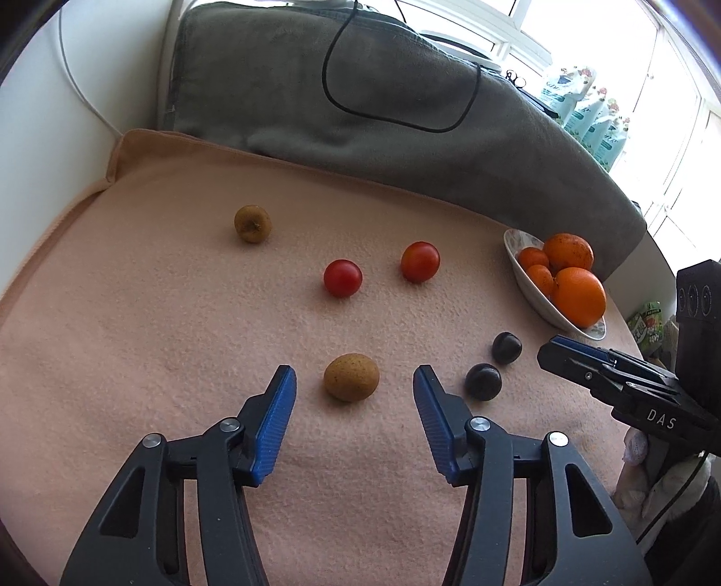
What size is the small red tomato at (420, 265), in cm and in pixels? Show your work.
True size ≈ 3.2 cm
Edge pixels: (420, 241), (420, 282)
Apparent size = 282 - 241 = 41 px
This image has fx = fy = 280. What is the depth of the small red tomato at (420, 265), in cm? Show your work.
Distance = focal length × true size / apparent size = 280 × 3.2 / 41 = 21.9 cm
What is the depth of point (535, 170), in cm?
26.9
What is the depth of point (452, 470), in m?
0.064
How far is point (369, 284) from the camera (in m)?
0.201
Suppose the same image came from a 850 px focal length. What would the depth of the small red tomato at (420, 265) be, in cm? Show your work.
Distance = focal length × true size / apparent size = 850 × 3.2 / 41 = 66.3 cm
